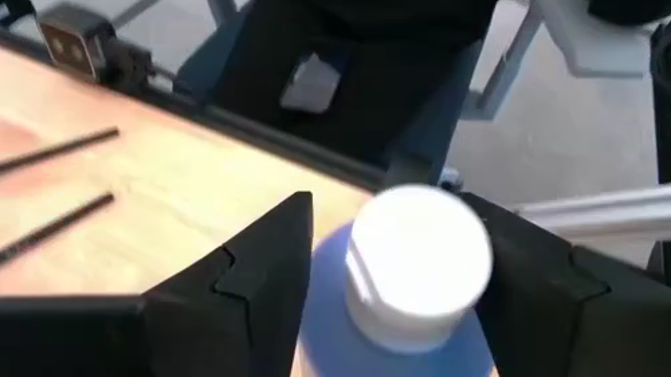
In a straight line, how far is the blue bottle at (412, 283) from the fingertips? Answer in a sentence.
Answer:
Measured at the fingertips, my distance to the blue bottle at (412, 283) is 35mm.
